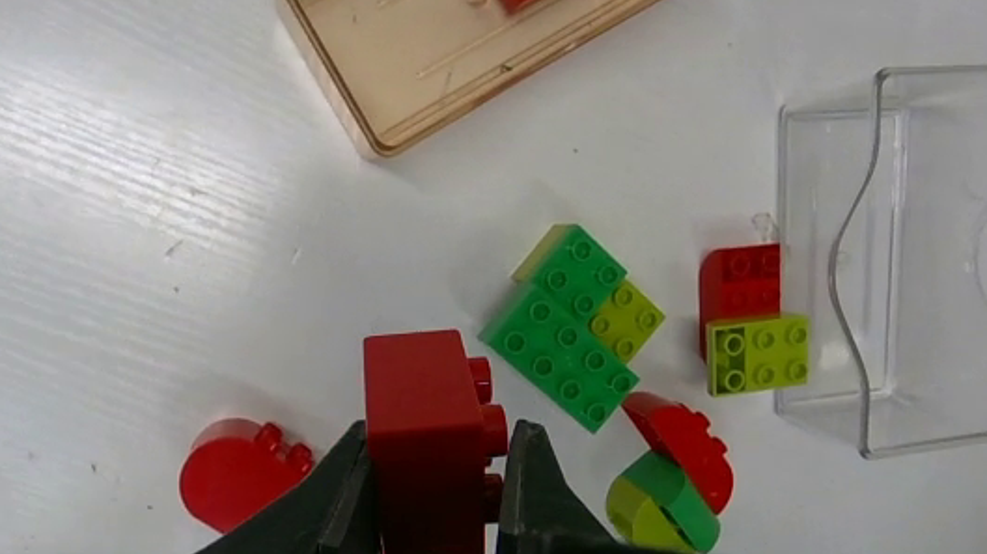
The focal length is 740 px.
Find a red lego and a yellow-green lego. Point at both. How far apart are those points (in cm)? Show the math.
Red lego: at (435, 426), depth ≈ 12.5 cm
Yellow-green lego: at (754, 355), depth ≈ 32.3 cm
Difference across the image ≈ 13.9 cm
Depth difference = 32.3 − 12.5 = 19.8 cm
Total distance = √(difference across the image² + depth difference²) = √(13.9² + 19.8²) = 24.2 cm
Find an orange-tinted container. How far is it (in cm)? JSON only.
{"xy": [398, 21], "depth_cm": 30.4}
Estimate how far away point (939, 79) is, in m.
0.337
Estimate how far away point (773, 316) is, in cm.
33.0
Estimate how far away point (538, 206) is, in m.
0.330
